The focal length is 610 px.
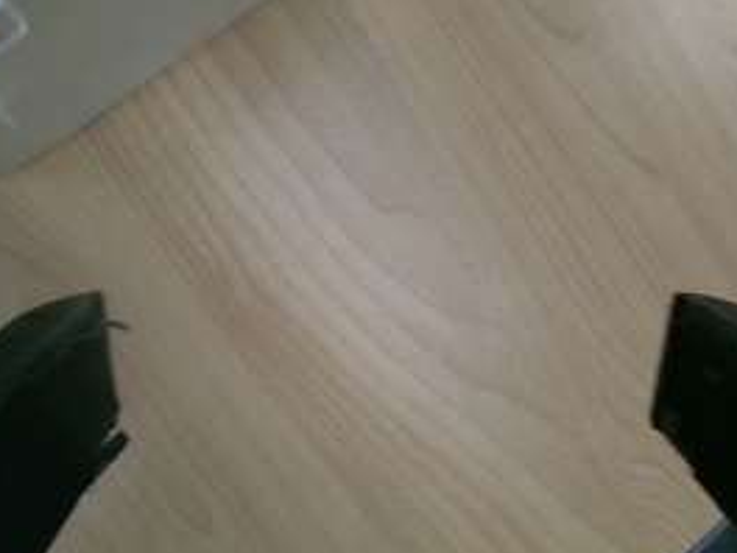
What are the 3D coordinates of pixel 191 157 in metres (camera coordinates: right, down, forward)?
(-0.061, -0.041, 0.206)

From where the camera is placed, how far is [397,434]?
9.17 inches

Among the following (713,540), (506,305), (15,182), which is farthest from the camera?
(713,540)

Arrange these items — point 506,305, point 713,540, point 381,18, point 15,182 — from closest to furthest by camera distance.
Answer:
point 15,182
point 381,18
point 506,305
point 713,540

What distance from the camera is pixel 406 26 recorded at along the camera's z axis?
224mm

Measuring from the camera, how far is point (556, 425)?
0.827ft

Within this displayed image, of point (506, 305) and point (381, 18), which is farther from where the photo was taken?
point (506, 305)

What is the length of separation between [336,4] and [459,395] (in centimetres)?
15.2

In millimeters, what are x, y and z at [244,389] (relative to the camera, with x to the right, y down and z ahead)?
(-45, 41, 215)

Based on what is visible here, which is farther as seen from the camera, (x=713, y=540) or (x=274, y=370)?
(x=713, y=540)

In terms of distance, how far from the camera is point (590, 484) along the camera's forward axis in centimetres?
25.8

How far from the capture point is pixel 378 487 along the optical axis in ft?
0.761

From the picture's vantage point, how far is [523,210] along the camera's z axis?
242 mm

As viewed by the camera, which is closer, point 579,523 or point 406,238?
point 406,238

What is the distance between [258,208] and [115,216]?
0.158ft

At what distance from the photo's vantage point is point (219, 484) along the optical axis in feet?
0.705

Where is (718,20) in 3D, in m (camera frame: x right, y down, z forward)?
(0.145, -0.106, 0.261)

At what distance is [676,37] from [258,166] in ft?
0.592

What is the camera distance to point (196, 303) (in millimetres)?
209

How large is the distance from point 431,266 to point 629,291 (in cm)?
8.8

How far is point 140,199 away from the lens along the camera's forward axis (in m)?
0.202

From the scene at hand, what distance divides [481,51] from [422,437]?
14.9 centimetres

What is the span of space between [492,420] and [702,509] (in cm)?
11.4
